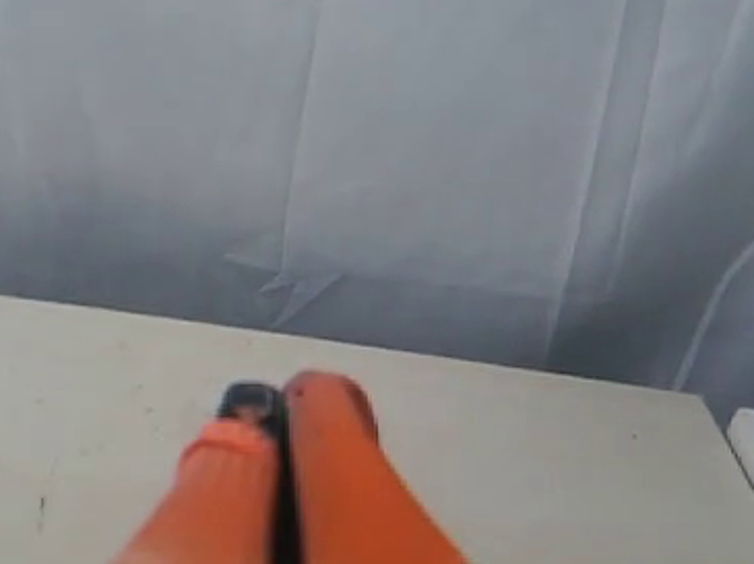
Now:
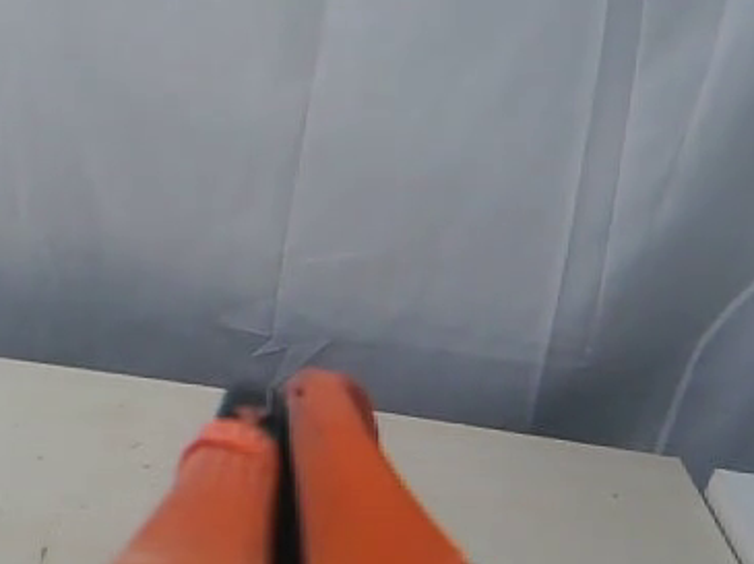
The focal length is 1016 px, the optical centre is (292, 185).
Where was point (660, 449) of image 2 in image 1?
[680, 384]
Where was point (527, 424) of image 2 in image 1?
[543, 360]
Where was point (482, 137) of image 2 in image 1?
[502, 63]
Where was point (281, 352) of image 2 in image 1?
[290, 287]
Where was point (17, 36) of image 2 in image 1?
out of view
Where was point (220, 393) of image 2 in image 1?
[225, 331]
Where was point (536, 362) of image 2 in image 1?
[553, 298]
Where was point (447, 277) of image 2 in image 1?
[462, 210]
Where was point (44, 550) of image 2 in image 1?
[43, 497]
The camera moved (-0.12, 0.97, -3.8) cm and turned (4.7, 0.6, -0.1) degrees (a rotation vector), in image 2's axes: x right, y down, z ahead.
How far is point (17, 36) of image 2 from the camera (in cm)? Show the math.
In image 1: out of view, so can't triangulate
Estimated depth ~ 71.2 cm
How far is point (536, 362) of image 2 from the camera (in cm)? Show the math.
In image 1: (553, 298)
Lens distortion: small
Without the rotation = (553, 298) rotated by (-4.7, -0.6, 0.1) degrees = (545, 383)
Disparity in y = 383 - 362 = 21 px
Pixels from centre = 383 - 185 = 198 px
Depth = (focal length * move down - pixels from centre * move ahead) / disparity = (1016 * 0.97 - 198 * (-3.8)) / 21 = (985.52 - (-752.4)) / 21 = 1737.92 / 21 = 82.8 cm
